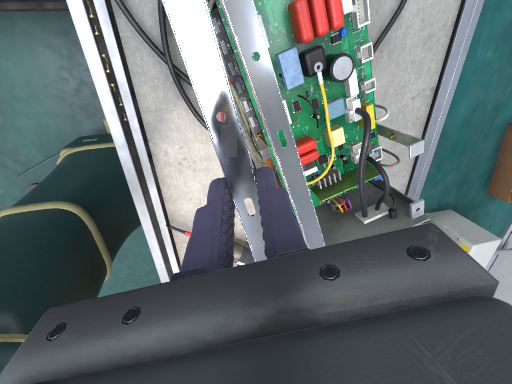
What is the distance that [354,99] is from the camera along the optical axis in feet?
0.785

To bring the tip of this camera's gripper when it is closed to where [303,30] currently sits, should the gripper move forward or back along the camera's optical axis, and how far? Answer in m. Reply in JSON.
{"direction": "forward", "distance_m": 0.040}

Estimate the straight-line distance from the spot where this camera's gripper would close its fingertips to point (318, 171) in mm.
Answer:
145

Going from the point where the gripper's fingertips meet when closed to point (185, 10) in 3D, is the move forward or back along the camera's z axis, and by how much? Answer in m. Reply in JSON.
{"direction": "back", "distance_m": 0.052}

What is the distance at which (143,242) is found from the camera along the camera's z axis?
142.7 centimetres

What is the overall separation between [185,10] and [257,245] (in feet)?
0.446

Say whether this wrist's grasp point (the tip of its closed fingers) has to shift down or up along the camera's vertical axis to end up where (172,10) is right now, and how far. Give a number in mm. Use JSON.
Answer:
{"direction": "up", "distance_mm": 71}

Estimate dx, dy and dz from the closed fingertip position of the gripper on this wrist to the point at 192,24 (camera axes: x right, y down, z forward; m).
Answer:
(-0.020, -0.067, -0.050)

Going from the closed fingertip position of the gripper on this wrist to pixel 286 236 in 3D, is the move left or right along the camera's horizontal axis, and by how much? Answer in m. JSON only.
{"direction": "right", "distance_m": 0.018}

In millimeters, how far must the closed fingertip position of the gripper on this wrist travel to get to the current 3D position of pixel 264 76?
74

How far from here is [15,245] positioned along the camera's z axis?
1.531ft

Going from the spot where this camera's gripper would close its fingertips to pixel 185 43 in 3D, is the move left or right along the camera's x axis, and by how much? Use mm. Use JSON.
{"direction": "left", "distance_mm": 24}

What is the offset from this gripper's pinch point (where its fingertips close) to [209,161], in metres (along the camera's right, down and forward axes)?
(-0.075, -0.050, 0.277)

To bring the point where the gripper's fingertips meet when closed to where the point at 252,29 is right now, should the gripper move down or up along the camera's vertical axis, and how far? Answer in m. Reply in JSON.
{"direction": "up", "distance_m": 0.094}

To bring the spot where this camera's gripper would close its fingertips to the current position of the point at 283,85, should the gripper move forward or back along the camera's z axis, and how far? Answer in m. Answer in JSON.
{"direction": "forward", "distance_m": 0.073}

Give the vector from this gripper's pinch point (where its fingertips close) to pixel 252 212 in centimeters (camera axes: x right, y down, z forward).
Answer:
(0.0, 4.6, 34.9)

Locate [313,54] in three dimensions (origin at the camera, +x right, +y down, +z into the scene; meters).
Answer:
(0.049, -0.116, 0.205)

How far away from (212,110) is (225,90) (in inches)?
0.46

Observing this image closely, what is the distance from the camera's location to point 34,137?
1.058 meters

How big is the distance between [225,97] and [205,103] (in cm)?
1.0
